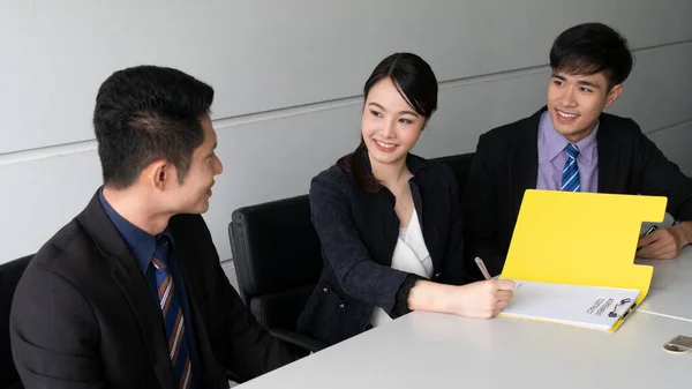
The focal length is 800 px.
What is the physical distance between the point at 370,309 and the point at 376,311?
41 millimetres

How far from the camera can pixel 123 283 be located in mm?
1539

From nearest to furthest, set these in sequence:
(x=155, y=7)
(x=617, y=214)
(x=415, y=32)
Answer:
1. (x=617, y=214)
2. (x=155, y=7)
3. (x=415, y=32)

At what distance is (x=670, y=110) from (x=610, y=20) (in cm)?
102

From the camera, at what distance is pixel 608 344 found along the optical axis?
62.3 inches

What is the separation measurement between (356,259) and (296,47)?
1.20 meters

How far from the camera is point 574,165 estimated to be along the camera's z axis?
8.24ft

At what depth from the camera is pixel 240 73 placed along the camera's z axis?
2.72 metres

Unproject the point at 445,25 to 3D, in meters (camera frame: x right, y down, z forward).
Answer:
(0.43, -0.73, 3.46)

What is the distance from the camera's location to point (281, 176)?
9.59ft

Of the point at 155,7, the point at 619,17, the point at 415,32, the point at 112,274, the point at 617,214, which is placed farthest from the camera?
the point at 619,17

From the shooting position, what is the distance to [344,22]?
304cm

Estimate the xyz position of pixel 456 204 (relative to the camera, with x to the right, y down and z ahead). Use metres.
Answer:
(0.32, 0.03, 2.30)

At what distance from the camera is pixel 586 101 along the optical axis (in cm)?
242

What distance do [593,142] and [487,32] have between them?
4.16 feet

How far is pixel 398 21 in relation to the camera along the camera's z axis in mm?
3246

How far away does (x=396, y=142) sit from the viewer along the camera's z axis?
6.84 ft

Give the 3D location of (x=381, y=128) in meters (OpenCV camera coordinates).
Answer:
(0.09, -0.17, 2.08)

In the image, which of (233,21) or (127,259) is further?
(233,21)

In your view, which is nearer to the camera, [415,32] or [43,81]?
[43,81]

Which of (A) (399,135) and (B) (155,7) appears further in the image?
(B) (155,7)

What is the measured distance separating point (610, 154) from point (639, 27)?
2513 millimetres

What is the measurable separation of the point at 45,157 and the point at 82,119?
0.51 ft
